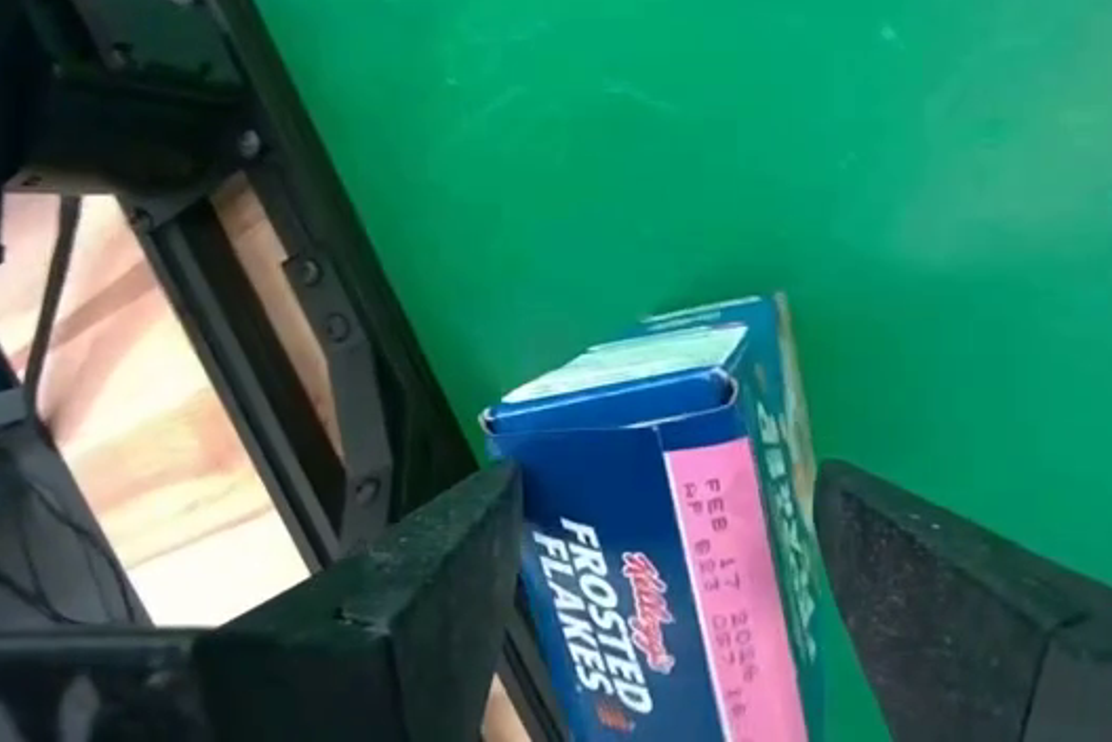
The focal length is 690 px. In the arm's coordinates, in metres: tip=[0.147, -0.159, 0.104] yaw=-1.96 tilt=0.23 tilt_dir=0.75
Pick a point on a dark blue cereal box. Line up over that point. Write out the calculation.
Dark blue cereal box: at (634, 435)
Spot straight below the gripper: (671, 488)
Gap right in the image ≈ -0.003 m
Gap up in the image ≈ 0.015 m
Image right, in the arm's axes = (cos(yaw), sin(yaw)) = (cos(-1.96), sin(-1.96)) = (-0.379, -0.925)
Image up, in the arm's axes = (-sin(yaw), cos(yaw)) = (0.925, -0.379)
Move = gap right × image right + gap up × image up = -0.003 × (-0.379, -0.925) + 0.015 × (0.925, -0.379) = (0.015, -0.003) m
Target = tip + move = (0.147, -0.159) + (0.015, -0.003) = (0.162, -0.162) m
Length of the move = √(0.015² + (-0.003)²) = 0.015 m
Already lined up (within 0.02 m)? 0.015 < 0.02, so yes
